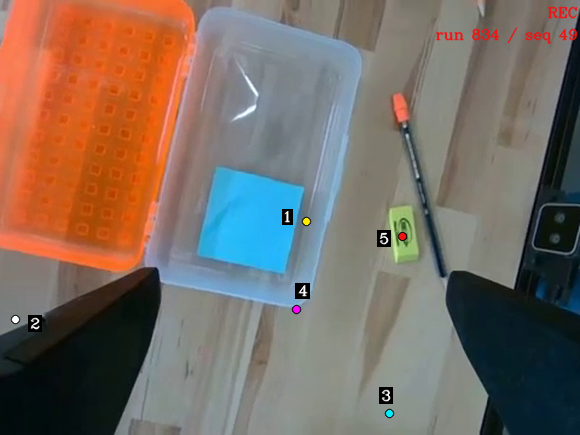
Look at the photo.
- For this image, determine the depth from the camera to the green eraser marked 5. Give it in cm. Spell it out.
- Thirty-five centimetres.
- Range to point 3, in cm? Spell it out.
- Thirty-six centimetres.
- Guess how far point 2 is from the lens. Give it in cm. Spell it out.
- Thirty-two centimetres.
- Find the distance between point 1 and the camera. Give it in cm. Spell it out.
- Thirty-four centimetres.
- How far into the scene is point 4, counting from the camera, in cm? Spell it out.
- Thirty-five centimetres.
